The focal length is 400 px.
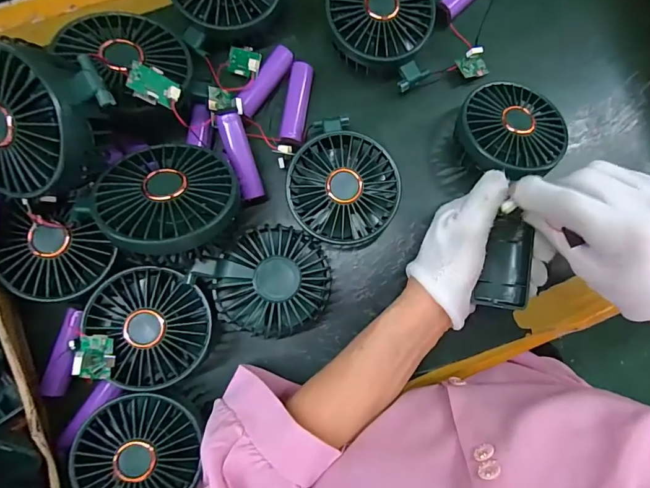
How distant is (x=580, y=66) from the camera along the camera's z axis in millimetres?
351

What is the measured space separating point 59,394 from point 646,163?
21.03 inches

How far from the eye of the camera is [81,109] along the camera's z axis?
0.262m

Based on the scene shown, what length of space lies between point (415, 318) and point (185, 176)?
0.183m

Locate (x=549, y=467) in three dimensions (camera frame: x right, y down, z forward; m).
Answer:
(0.126, 0.125, 0.210)

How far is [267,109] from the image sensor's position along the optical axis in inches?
14.23

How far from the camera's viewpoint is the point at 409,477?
236 mm

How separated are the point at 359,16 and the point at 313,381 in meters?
0.284

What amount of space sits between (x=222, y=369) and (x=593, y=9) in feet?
1.567

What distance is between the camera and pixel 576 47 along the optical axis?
351mm

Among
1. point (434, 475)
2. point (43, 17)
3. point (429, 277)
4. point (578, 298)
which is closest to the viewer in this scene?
point (434, 475)

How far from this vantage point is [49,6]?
14.84 inches

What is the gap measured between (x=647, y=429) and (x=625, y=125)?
10.72 inches

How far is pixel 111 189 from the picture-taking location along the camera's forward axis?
291mm

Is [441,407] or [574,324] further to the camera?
[574,324]

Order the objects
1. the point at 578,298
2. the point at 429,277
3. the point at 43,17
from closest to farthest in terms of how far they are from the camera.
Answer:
1. the point at 429,277
2. the point at 578,298
3. the point at 43,17

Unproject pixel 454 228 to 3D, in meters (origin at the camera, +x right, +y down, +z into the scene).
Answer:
(0.092, -0.011, 0.271)

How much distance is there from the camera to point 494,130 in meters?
0.296

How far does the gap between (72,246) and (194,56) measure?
168mm

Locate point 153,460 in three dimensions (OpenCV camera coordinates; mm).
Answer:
(-115, 149, 304)

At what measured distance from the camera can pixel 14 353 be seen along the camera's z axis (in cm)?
31.5

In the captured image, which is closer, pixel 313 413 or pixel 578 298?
pixel 313 413

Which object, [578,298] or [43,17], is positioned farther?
[43,17]
